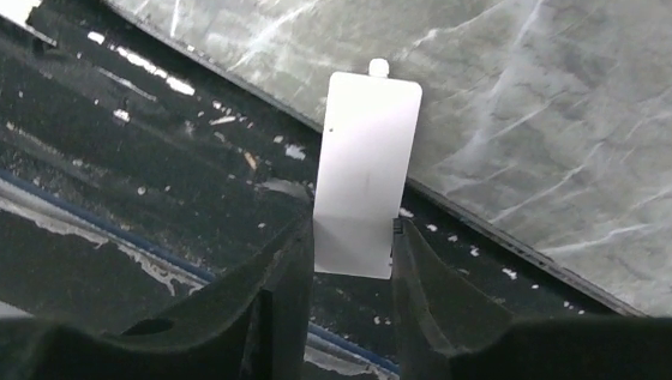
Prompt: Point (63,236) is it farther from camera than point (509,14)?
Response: Yep.

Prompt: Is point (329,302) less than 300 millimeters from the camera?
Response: Yep.

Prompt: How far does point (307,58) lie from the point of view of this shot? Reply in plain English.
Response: Point (307,58) sits 141 millimeters from the camera.

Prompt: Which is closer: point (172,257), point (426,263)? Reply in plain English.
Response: In the comparison between point (172,257) and point (426,263), the closer to the camera is point (426,263).

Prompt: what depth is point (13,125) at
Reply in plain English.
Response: Point (13,125) lies at roughly 165 millimeters from the camera.

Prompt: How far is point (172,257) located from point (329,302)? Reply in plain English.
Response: From point (172,257) to point (329,302) it is 57 millimeters.

